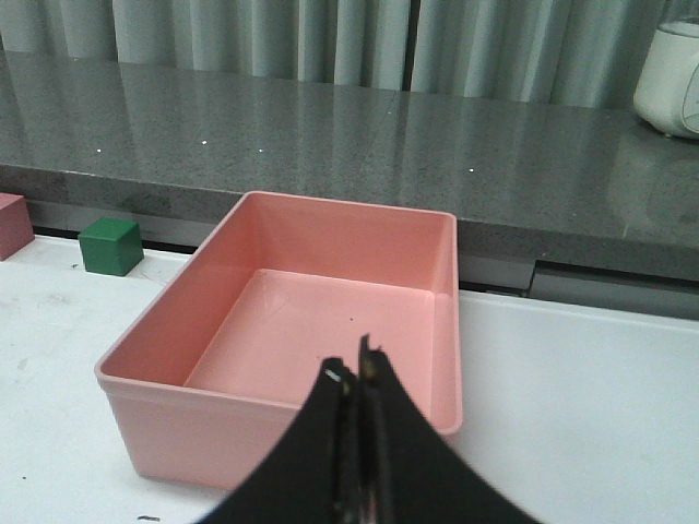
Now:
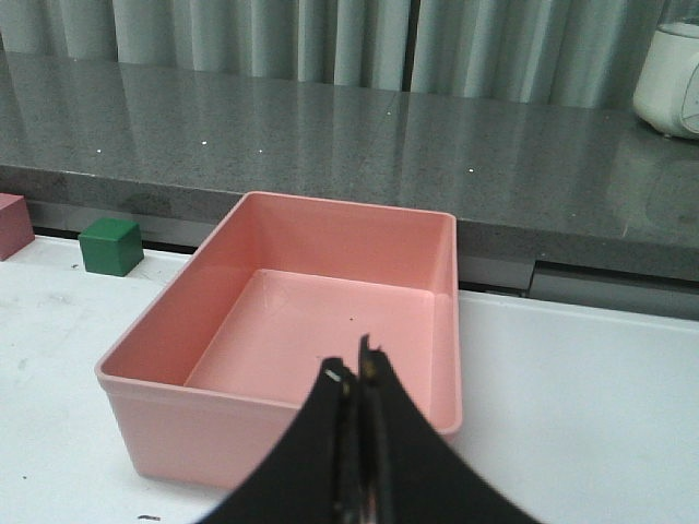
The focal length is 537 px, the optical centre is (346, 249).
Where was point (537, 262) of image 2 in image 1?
[538, 262]
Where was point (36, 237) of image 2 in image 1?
[36, 237]
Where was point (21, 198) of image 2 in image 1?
[20, 197]
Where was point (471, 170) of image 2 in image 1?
[471, 170]
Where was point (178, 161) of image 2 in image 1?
[178, 160]
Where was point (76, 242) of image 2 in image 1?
[76, 242]
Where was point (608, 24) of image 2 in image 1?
[609, 24]
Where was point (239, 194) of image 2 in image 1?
[239, 194]
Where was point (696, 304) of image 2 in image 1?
[697, 304]
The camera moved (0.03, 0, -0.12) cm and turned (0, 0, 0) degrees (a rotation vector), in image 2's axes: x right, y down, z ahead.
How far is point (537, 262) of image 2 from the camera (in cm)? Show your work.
Match in image 1: (538, 262)
Lens distortion: small
Without the rotation = (538, 262) rotated by (0, 0, 0) degrees = (538, 262)
Disparity in x = 538 - 537 = 1 px, too small to triangulate
Estimated depth: about 62.3 cm
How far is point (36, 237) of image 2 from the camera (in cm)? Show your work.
Match in image 1: (36, 237)
Lens distortion: small
Without the rotation = (36, 237) rotated by (0, 0, 0) degrees = (36, 237)
Disparity in x = 36 - 36 = 0 px, too small to triangulate
Estimated depth: about 70.0 cm
